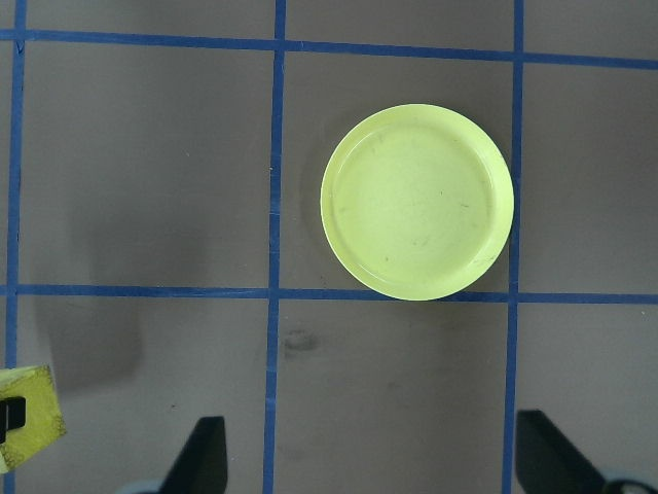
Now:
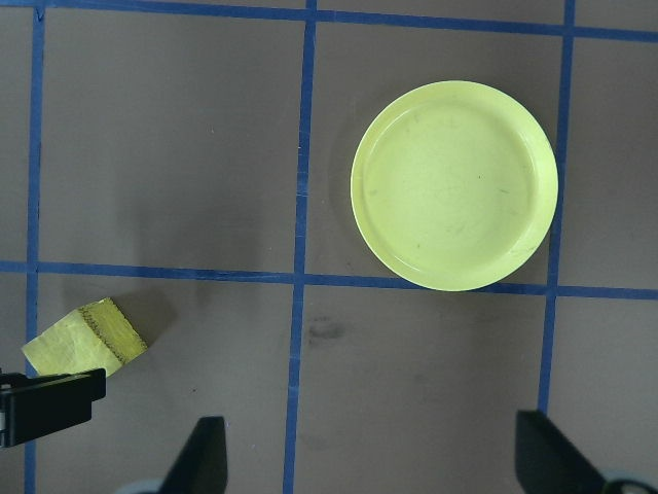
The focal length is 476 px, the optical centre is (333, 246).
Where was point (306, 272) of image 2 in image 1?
[281, 287]
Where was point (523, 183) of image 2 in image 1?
[482, 198]
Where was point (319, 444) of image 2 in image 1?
[297, 454]
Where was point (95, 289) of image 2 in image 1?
[76, 310]
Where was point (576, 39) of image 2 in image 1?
[525, 64]
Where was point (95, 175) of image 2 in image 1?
[74, 199]
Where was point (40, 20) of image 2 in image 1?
[20, 52]
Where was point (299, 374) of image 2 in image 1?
[276, 386]
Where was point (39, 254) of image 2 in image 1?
[19, 277]
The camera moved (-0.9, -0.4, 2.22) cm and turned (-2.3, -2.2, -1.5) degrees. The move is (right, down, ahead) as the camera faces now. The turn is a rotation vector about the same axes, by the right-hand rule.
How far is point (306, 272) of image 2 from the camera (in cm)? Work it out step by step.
Same point in image 1: (281, 287)
Lens distortion: small
Without the rotation = (281, 287) rotated by (2.3, 2.2, 1.5) degrees = (299, 267)
Disparity in x = 299 - 306 = -7 px, too small to triangulate
Depth: about 43.9 cm
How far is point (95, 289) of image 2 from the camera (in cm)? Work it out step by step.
Same point in image 1: (76, 310)
Lens distortion: small
Without the rotation = (76, 310) rotated by (2.3, 2.2, 1.5) degrees = (99, 283)
Disparity in y = 283 - 289 = -6 px, too small to triangulate
Depth: about 43.5 cm
